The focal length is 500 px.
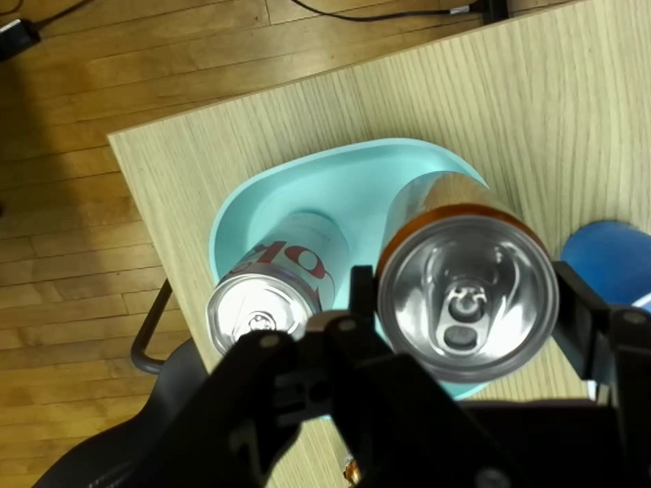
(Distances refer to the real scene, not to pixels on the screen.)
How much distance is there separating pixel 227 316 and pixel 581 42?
0.245m

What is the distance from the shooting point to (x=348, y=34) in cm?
95.6

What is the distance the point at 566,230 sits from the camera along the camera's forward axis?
0.307 m

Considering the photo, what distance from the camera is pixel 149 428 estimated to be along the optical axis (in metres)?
0.750

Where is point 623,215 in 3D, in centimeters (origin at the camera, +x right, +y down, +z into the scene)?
(18.7, -1.8, 29.8)

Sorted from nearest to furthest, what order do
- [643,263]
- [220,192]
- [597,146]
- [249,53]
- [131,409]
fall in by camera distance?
[643,263], [597,146], [220,192], [249,53], [131,409]

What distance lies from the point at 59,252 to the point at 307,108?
45.22 inches

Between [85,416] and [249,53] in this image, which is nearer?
[249,53]

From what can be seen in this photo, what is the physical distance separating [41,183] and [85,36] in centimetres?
35.9

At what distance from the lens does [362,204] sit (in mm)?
323

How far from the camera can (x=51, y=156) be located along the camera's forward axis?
1.181m

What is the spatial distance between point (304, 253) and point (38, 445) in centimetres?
156.8

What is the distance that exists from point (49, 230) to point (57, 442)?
0.635 meters

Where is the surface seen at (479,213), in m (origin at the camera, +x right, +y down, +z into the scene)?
(0.045, -0.009, 0.142)

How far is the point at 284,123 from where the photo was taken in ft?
1.046

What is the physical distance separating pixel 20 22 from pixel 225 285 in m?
1.121

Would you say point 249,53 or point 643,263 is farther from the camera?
point 249,53

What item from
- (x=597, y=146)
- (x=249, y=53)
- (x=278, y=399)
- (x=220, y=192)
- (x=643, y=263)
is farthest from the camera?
(x=249, y=53)

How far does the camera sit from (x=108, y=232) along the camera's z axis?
1220 millimetres

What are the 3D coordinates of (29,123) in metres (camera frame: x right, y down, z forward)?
(-0.652, -0.267, 1.163)

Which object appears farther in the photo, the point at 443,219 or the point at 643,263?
the point at 643,263

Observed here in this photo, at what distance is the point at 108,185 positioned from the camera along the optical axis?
1.177m

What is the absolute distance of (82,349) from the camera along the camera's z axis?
4.429 feet
